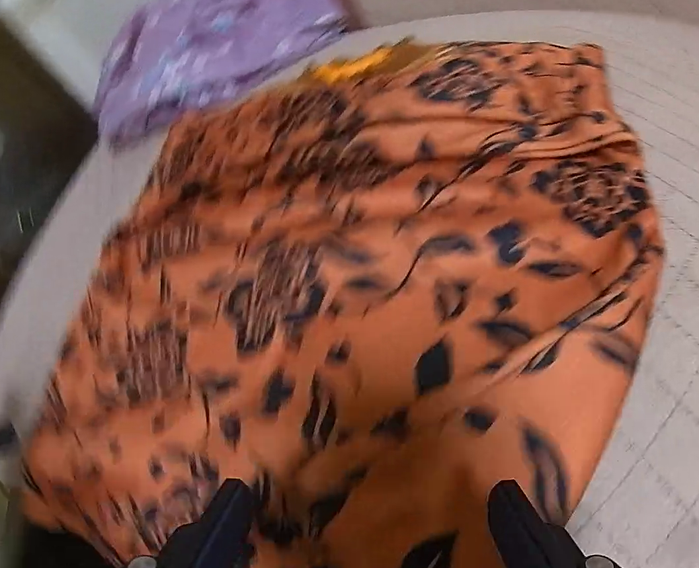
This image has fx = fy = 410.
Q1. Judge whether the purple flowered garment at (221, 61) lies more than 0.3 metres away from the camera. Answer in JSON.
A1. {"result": true}

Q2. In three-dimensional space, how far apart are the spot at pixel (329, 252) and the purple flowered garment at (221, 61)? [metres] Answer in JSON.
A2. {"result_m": 0.477}

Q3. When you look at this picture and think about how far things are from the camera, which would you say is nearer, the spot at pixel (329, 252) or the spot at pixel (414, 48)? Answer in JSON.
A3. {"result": "spot at pixel (329, 252)"}

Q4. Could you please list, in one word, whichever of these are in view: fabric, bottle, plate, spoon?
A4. Fabric

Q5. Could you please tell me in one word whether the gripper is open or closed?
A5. Open

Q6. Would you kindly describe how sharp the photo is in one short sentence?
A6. The photo is blurry in places, especially towards the left side.

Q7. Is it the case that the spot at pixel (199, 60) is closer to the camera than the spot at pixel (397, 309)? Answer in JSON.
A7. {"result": false}

